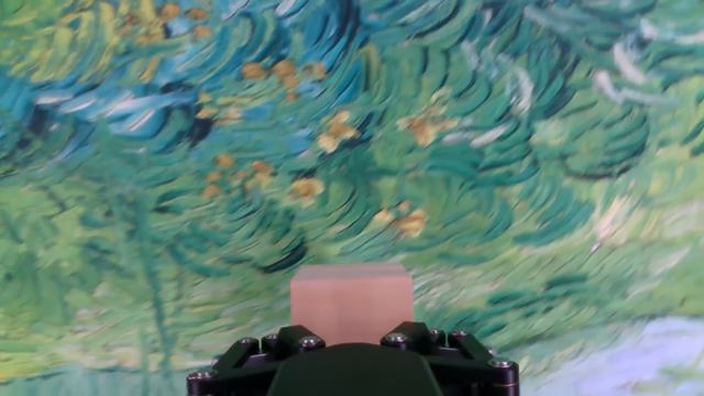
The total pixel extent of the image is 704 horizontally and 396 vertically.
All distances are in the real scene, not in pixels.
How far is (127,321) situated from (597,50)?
386 millimetres

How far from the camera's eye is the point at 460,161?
357 mm

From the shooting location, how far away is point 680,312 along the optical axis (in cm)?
37.5

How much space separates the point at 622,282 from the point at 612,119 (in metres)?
0.120

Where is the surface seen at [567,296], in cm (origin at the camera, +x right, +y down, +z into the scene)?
(15.6, 6.8, 36.9)

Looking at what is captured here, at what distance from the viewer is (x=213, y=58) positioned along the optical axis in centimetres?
34.2

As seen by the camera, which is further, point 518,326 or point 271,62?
point 518,326

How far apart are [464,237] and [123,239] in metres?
0.241

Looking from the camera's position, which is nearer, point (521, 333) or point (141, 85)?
point (141, 85)

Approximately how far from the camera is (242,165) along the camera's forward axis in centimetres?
34.7

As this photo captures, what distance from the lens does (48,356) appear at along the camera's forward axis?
0.349 meters

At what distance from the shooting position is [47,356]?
1.144ft

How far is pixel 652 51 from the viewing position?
1.180 feet

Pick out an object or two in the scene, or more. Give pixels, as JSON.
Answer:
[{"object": "small block", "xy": [352, 296]}]

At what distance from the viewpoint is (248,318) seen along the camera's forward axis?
356 mm

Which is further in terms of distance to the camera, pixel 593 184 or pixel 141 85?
pixel 593 184

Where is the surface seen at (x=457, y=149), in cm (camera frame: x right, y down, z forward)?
(7.2, -4.0, 35.6)

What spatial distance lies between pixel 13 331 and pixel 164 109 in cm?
18.8
